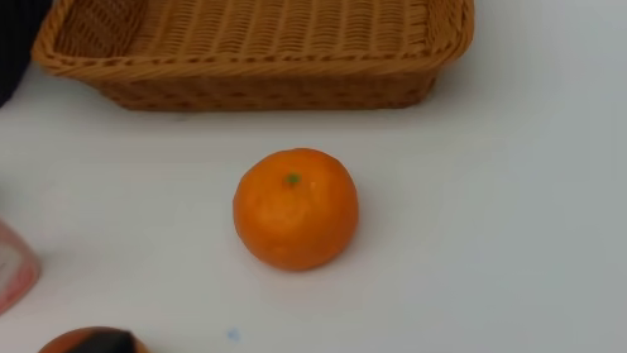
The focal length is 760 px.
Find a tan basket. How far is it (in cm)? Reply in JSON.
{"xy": [329, 9], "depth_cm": 63.1}
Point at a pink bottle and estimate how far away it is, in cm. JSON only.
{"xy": [19, 270], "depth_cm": 45.7}
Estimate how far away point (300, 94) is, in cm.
53.0
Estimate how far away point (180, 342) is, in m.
0.432
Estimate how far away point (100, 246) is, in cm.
48.3
